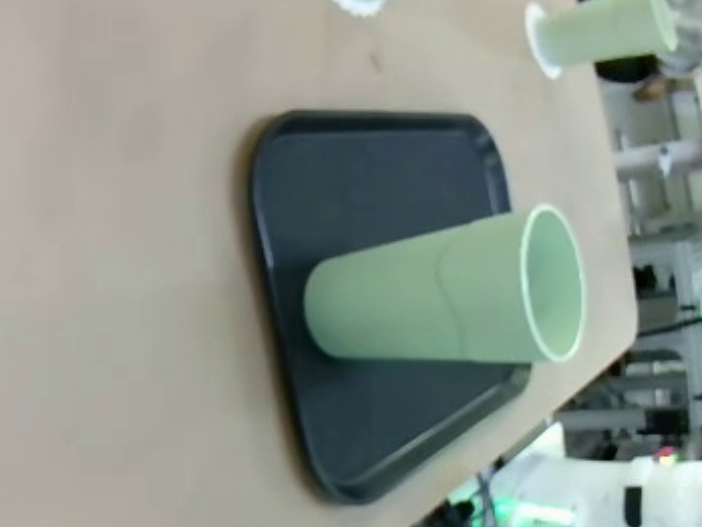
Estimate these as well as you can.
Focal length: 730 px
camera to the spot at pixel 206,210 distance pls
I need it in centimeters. 41.3 cm
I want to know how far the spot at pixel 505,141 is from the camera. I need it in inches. 29.1 in
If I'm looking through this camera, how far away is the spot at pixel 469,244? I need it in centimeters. 38.8 cm
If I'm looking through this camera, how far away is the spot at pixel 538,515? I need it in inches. 35.1 in
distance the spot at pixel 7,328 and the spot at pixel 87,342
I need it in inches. 1.7 in
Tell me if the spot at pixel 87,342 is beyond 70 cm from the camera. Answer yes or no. No
